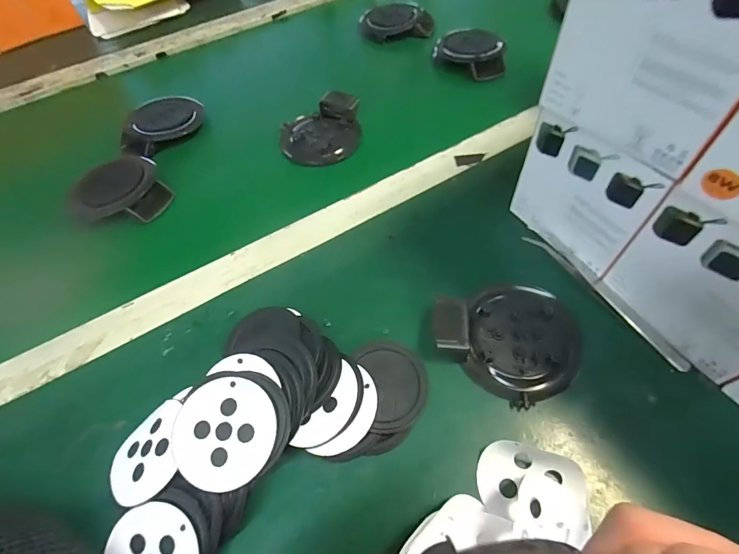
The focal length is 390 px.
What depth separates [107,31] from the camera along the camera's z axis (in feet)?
1.917

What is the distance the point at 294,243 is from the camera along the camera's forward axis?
0.347 m

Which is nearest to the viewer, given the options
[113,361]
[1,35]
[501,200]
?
[113,361]

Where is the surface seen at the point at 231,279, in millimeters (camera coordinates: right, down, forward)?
(-118, 2, 331)

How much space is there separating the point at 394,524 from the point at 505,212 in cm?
26.5

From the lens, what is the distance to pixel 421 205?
1.196 ft

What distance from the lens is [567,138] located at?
26.2 cm

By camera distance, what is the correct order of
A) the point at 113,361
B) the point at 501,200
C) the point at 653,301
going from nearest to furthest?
the point at 653,301 → the point at 113,361 → the point at 501,200

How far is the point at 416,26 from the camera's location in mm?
538

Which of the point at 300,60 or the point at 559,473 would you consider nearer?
the point at 559,473

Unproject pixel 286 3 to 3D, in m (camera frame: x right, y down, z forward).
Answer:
(-0.131, -0.432, 0.613)

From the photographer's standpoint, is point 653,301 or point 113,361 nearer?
point 653,301

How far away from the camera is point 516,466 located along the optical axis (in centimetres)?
23.8

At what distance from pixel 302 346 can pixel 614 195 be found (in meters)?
0.229

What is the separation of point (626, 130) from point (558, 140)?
5.1 cm

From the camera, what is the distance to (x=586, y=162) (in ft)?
0.855

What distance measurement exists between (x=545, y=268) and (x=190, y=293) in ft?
0.978

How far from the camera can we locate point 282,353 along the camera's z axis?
10.13 inches

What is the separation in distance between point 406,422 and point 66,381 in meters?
0.254

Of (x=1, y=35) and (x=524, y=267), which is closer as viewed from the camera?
(x=524, y=267)

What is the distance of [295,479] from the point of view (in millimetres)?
236

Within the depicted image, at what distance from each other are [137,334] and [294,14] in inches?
21.62

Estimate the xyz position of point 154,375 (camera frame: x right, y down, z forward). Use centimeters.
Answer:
(-16.2, 7.4, 29.3)
